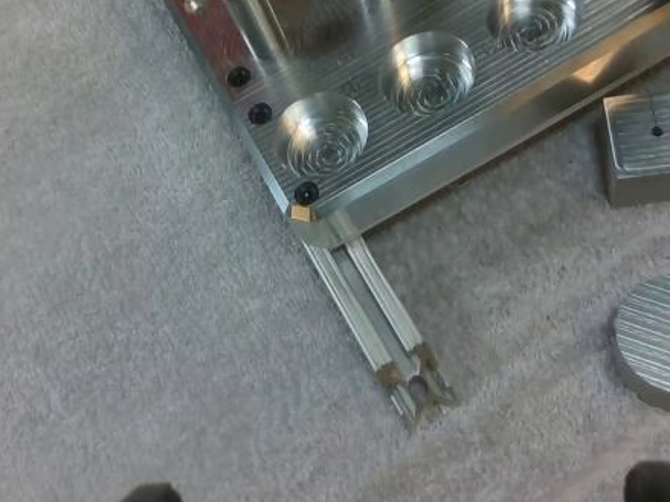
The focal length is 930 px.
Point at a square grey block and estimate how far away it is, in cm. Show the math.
Location: (657, 141)
Edge pixels: (653, 95), (662, 200)
Span in pixels = sqrt((662 - 653)^2 + (200 - 95)^2) = 105 px
Physical span: about 4.5 cm
Depth = focal length * physical span / span in pixels = 930 * 4.5 / 105 = 39.9 cm
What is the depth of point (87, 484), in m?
0.414
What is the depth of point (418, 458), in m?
0.390
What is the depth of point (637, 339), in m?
0.364
